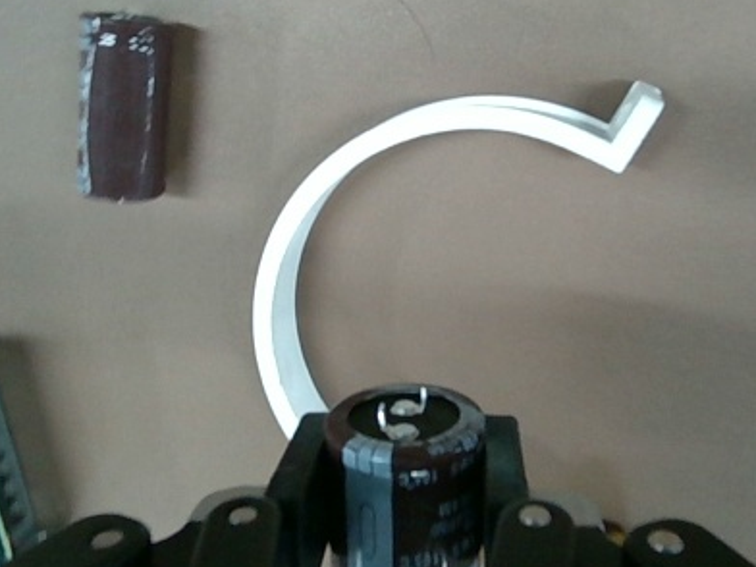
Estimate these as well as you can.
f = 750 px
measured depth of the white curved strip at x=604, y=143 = 23 cm
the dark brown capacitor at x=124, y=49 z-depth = 24 cm
